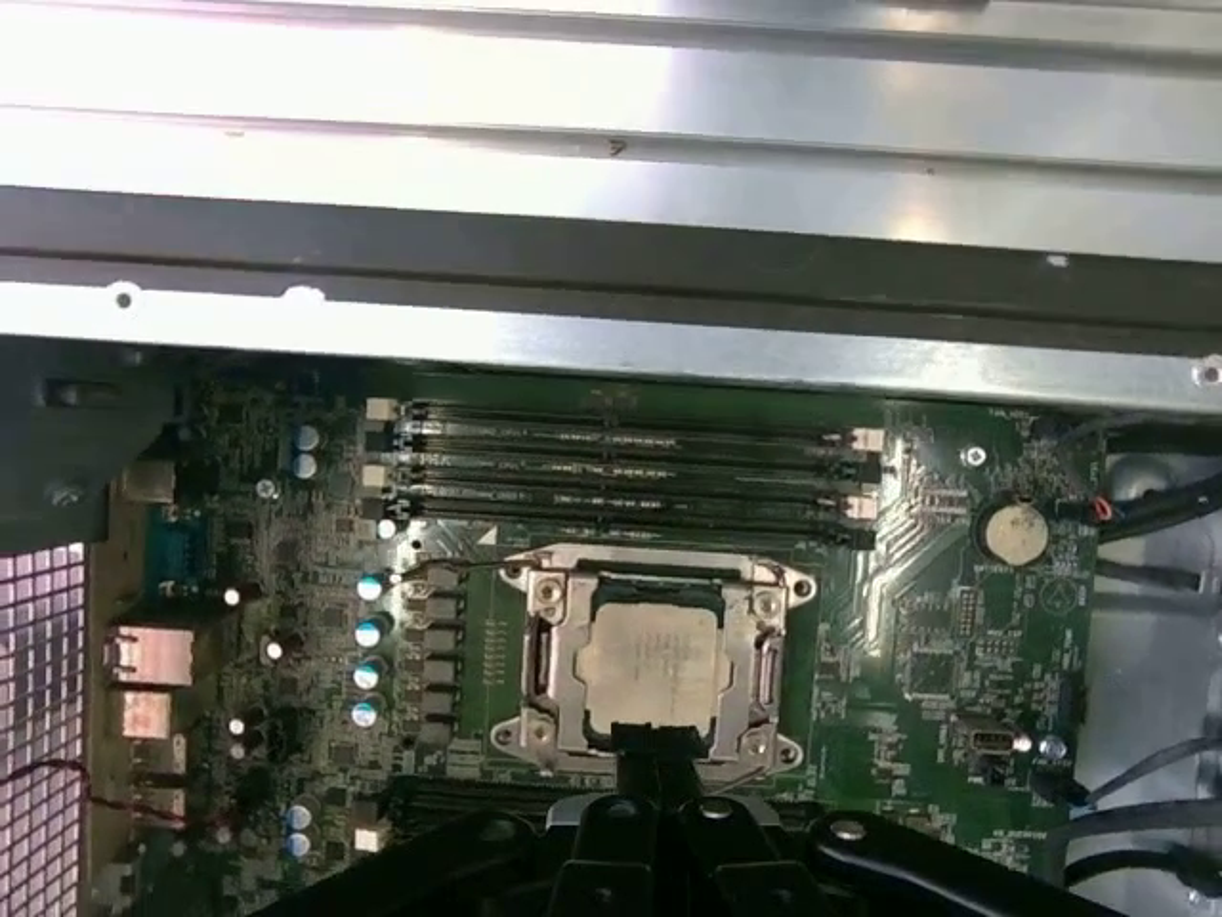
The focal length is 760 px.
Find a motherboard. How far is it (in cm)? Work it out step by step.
Location: (422, 581)
Endpoints: (119, 646), (1091, 592)
Size in the image = √((1091 − 119)² + (646 − 592)²) = 973 px
True size ≈ 30.7 cm
Distance = focal length × true size / size in the image = 760 × 30.7 / 973 = 24.0 cm
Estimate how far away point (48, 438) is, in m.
0.164
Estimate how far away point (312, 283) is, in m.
0.096
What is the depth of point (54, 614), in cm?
20.2
